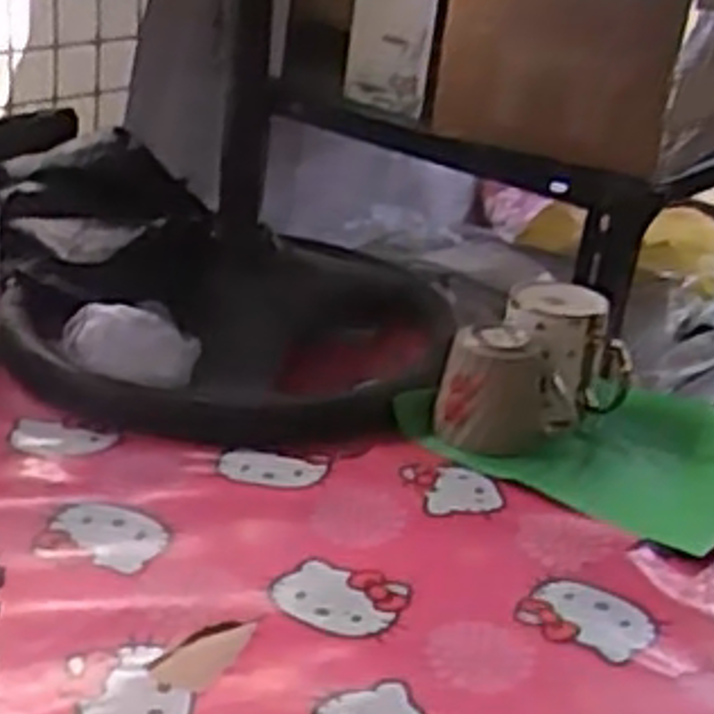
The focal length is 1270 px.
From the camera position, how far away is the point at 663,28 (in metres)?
1.052

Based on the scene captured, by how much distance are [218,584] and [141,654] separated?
84 millimetres

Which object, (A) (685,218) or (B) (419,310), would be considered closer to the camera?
(B) (419,310)

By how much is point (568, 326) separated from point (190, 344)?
292 millimetres

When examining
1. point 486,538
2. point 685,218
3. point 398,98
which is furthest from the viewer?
point 685,218

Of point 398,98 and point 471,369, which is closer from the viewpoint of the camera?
point 471,369

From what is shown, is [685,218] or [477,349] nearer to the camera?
[477,349]

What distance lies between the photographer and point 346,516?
851mm

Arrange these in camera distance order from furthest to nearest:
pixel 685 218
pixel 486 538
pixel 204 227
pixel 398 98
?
pixel 685 218 → pixel 398 98 → pixel 204 227 → pixel 486 538

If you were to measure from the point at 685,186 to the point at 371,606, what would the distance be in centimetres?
55.8

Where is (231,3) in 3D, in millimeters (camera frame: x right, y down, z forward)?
(-132, -373, 1330)

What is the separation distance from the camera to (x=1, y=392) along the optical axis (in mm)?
978

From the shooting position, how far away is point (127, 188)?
3.476ft

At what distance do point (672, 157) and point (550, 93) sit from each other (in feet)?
0.386

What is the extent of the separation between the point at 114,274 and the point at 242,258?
12.9cm

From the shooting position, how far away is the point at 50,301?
1.073 m

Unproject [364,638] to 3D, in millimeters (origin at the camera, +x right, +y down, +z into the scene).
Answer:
(5, 165, 745)

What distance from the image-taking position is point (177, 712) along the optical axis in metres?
0.671

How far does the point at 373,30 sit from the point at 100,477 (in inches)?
22.69

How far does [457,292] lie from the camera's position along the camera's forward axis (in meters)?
1.306

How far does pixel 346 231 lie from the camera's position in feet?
5.009

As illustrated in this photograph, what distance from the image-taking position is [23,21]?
1.188 m

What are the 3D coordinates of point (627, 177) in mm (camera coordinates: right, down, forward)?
(232, -155, 1102)
